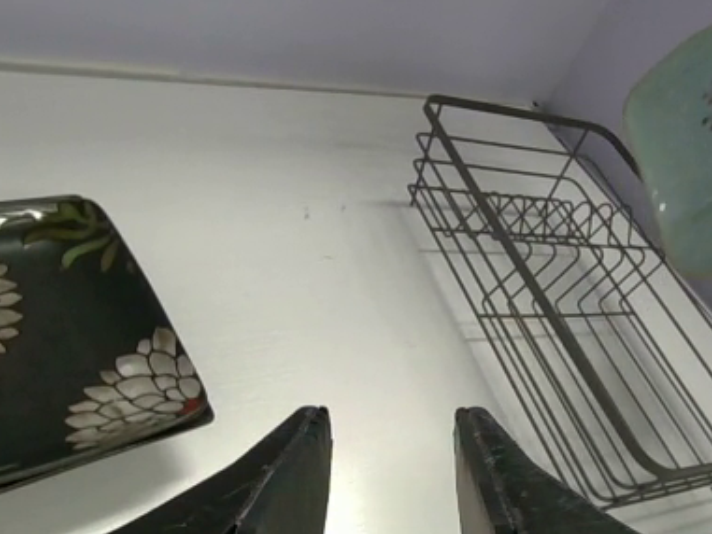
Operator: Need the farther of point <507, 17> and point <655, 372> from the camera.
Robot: point <507, 17>
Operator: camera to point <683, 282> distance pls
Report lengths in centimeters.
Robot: 84.8
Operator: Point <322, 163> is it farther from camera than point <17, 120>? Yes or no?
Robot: yes
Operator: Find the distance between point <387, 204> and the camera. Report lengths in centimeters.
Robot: 73.0
